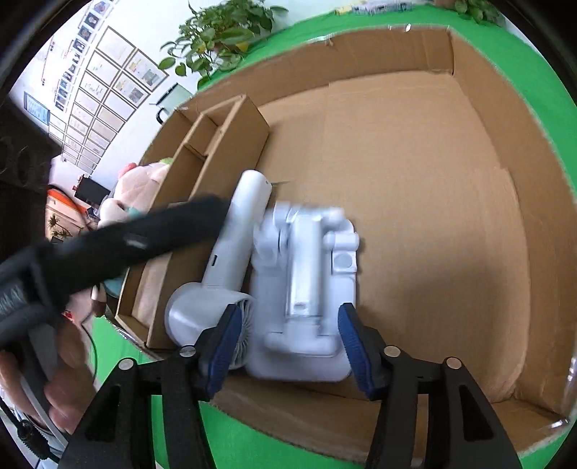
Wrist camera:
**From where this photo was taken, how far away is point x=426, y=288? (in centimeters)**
11.2 cm

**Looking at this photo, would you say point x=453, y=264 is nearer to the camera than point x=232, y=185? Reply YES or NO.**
YES

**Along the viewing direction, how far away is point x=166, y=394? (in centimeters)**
5.0 cm

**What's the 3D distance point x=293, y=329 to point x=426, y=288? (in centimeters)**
8.2 cm

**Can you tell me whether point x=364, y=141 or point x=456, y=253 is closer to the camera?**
point x=456, y=253

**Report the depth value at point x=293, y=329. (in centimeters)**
11.7 cm

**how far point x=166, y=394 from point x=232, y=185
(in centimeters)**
18.1 cm

